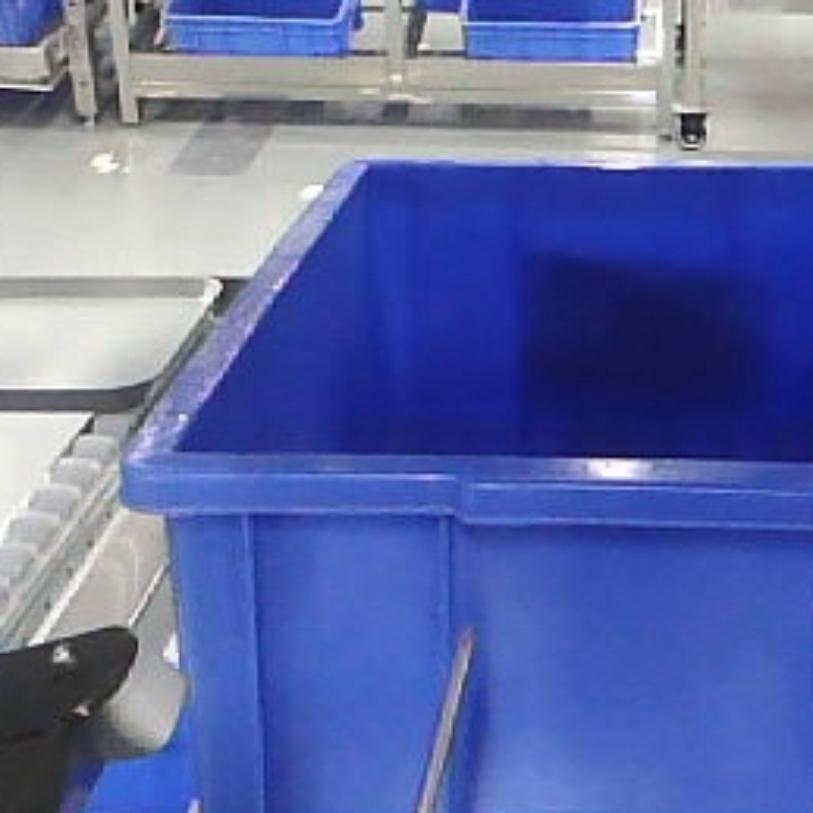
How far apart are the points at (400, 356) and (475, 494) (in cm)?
48.5
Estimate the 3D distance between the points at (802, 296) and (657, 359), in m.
0.100
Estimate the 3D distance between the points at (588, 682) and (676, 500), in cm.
8.8
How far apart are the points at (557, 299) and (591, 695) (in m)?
0.445
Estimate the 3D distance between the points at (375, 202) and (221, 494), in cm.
45.5
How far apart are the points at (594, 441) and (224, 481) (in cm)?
48.5
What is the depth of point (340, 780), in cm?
56.5
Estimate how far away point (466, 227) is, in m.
0.964
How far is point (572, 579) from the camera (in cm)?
54.1
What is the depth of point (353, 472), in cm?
51.5
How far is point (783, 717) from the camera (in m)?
0.557
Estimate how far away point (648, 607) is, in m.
0.543
